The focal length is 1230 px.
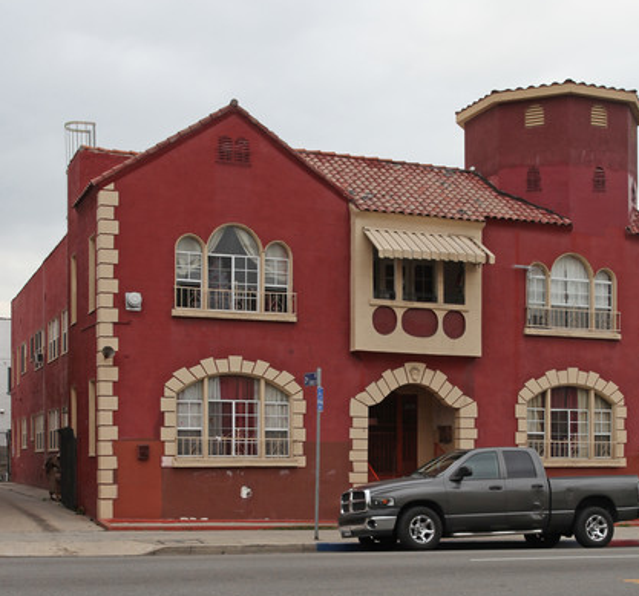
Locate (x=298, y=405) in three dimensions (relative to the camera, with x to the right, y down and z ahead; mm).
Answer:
(-457, 2294, 26356)

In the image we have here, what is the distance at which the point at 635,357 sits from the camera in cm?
3021

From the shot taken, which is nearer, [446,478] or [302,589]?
[302,589]

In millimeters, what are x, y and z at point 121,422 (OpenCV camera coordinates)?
(-3971, 2493, 24856)

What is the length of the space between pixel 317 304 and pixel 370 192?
3080mm

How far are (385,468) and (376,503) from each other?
9921 mm

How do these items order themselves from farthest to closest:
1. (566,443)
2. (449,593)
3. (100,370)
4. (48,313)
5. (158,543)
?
(48,313), (566,443), (100,370), (158,543), (449,593)

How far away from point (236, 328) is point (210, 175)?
10.7ft

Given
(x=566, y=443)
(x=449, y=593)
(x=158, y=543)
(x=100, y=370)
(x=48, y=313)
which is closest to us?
(x=449, y=593)

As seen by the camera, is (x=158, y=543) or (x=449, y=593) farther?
(x=158, y=543)

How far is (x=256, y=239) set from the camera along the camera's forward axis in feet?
85.9

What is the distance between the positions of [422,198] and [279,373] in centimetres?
556

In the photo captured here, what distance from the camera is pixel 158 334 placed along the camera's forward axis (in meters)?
25.2

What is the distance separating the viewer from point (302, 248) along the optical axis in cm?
2663

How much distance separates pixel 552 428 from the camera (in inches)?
1153

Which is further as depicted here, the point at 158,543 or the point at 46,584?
the point at 158,543

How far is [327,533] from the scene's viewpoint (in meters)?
23.1

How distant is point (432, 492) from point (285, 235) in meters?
8.53

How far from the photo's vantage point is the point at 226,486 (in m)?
25.5

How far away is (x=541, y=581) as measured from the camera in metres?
14.0

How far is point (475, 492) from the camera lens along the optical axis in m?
20.0

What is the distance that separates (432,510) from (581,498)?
287cm

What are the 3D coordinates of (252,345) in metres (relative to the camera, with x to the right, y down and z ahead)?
(-1.42, 1.00, 25.99)
